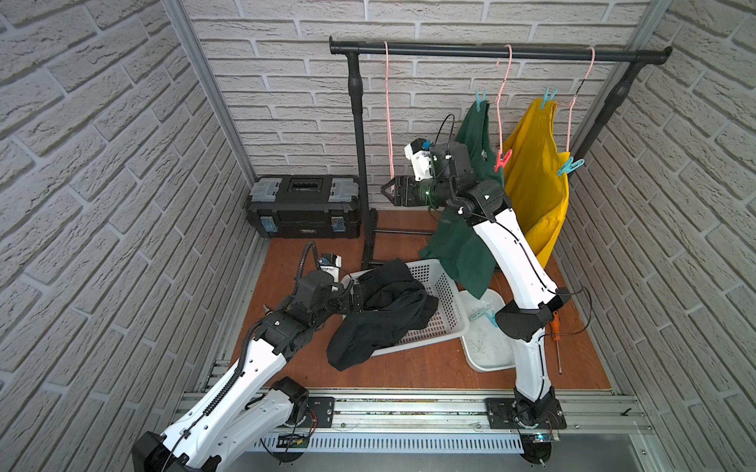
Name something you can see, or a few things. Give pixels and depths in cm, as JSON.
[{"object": "red clothespin green shirt", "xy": [502, 162], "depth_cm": 57.0}, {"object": "black t-shirt", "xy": [393, 303], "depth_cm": 77.7}, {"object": "white perforated laundry basket", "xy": [448, 319], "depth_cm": 90.3}, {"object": "black clothes rack", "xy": [618, 99], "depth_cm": 60.9}, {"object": "pink hanger of yellow shirt", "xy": [571, 106], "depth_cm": 61.3}, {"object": "aluminium base rail", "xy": [404, 412], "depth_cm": 77.0}]
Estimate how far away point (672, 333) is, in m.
0.68
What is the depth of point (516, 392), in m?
0.68
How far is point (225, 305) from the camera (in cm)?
97.4
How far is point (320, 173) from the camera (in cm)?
112.7
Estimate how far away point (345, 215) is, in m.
1.02
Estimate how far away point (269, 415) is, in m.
0.58
